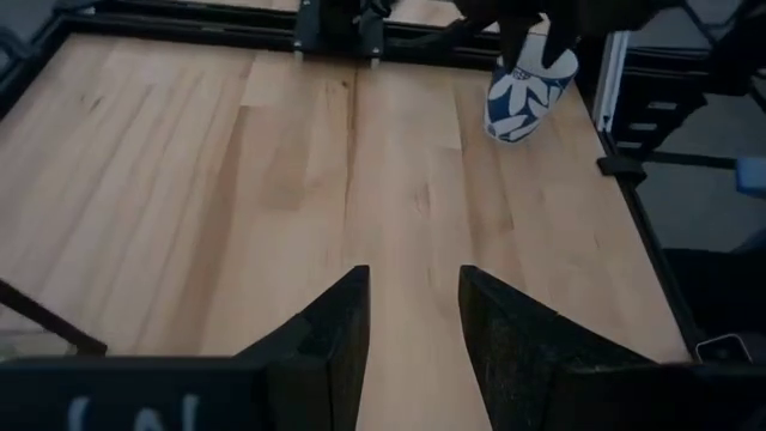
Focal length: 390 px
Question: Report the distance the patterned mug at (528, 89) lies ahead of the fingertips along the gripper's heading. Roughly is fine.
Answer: 0.35 m

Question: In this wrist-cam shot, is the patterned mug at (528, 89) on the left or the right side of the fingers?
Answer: right

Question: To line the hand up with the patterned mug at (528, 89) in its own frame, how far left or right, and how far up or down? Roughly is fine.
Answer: right 0.14 m, up 0.05 m

